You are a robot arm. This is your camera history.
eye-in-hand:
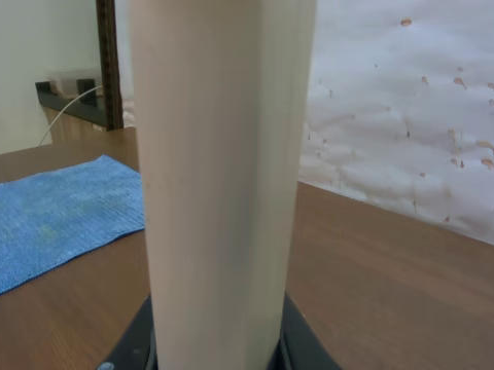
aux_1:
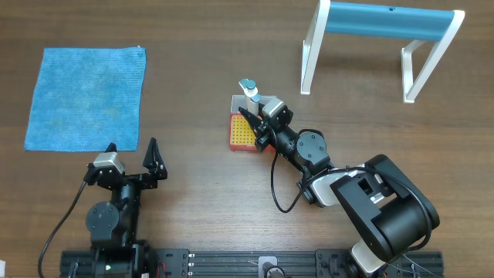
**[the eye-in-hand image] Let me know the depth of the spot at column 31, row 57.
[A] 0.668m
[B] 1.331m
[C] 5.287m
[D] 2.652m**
[B]

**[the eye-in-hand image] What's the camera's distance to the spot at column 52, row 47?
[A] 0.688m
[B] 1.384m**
[B]

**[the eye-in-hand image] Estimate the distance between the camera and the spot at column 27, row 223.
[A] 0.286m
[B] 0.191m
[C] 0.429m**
[C]

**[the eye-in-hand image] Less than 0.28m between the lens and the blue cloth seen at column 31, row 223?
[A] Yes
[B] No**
[B]

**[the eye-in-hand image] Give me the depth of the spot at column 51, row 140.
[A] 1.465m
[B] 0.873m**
[A]

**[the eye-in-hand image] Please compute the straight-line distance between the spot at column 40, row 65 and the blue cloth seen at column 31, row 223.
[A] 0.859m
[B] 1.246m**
[B]

